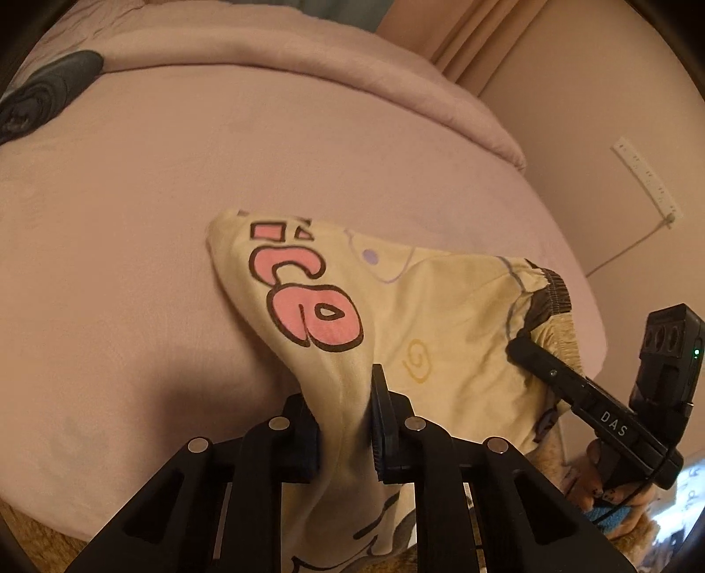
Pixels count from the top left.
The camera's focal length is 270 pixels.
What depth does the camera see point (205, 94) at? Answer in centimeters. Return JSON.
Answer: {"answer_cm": 26}
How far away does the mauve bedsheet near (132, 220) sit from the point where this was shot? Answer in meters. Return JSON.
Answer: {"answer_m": 0.14}
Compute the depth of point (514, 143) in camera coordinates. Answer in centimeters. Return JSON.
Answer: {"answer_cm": 65}
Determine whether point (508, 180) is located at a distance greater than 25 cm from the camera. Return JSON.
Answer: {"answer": true}
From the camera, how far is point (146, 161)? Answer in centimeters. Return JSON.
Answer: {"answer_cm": 17}
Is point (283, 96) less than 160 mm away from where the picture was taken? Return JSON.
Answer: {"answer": false}
